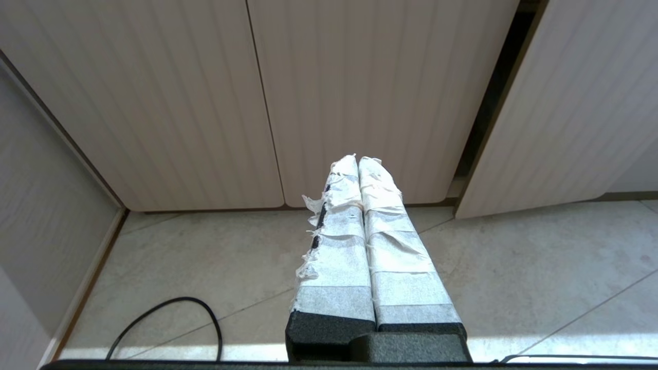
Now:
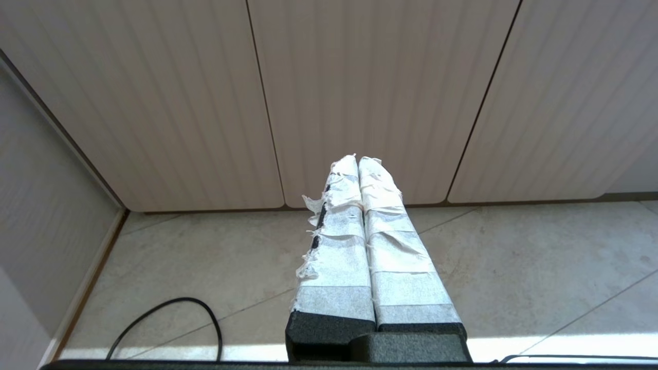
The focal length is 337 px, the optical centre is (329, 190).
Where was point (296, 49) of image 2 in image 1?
[295, 48]
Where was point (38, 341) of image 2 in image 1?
[38, 341]
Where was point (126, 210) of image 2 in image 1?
[126, 210]
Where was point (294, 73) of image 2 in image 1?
[294, 73]
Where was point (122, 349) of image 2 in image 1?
[122, 348]
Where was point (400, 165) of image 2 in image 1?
[400, 165]
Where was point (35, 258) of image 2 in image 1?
[35, 257]
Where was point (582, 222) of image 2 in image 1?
[582, 221]
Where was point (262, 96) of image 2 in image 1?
[261, 96]
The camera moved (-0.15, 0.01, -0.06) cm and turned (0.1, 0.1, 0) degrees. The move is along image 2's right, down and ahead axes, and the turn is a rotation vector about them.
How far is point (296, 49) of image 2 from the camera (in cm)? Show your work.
In image 1: (295, 48)
Lens distortion: small
With the camera's turn undone = (295, 48) rotated by (-0.1, -0.1, 0) degrees = (294, 49)
Shift in x = 294 - 296 = -2 px, too small to triangulate
Depth by eye ≈ 56.4 cm
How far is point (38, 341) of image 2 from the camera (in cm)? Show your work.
In image 1: (38, 341)
Lens distortion: small
With the camera's turn undone = (38, 341) rotated by (-0.1, -0.1, 0) degrees = (37, 342)
Shift in x = 37 - 38 = -1 px, too small to triangulate
Depth by eye ≈ 67.7 cm
